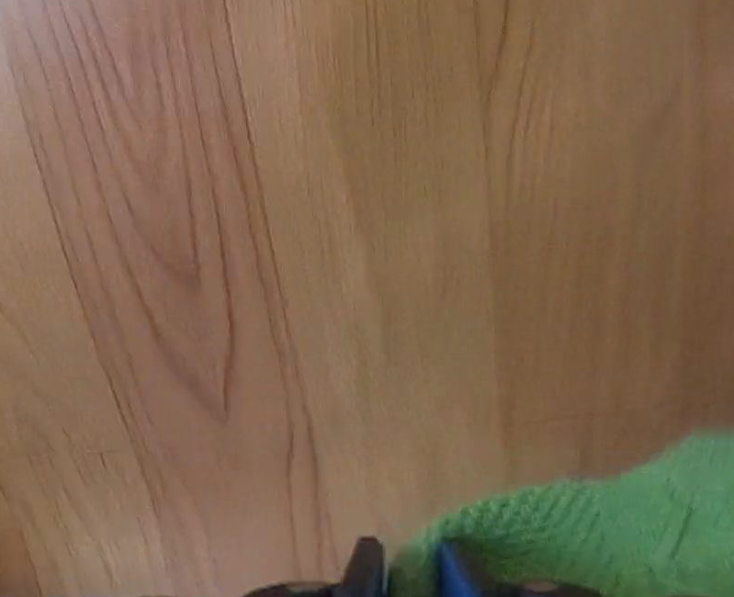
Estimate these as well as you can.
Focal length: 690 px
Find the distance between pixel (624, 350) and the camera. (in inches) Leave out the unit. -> 11.5
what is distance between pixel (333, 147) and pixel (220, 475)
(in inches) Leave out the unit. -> 6.4
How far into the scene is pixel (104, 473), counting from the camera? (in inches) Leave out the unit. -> 12.6
